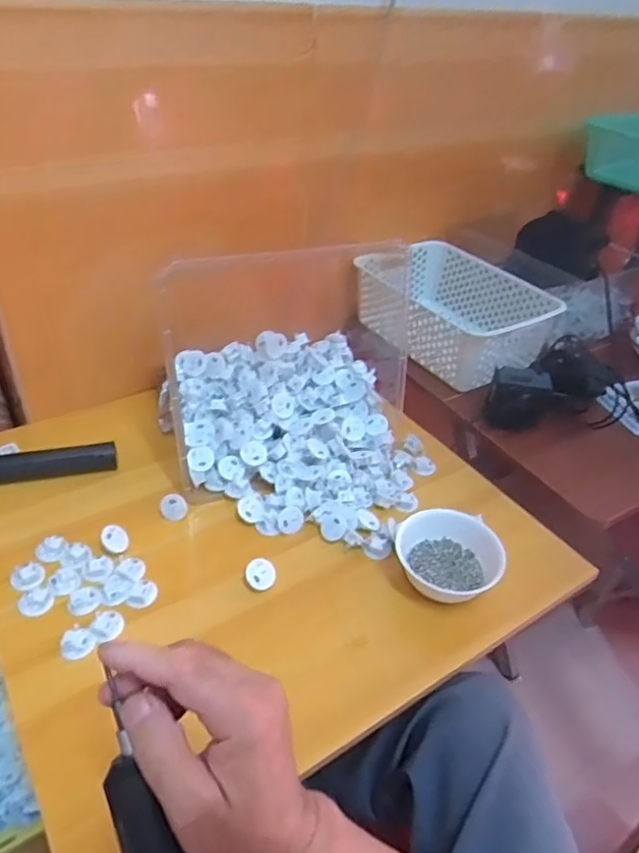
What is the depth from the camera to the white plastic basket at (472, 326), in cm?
101.0
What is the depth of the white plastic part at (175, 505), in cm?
71.6
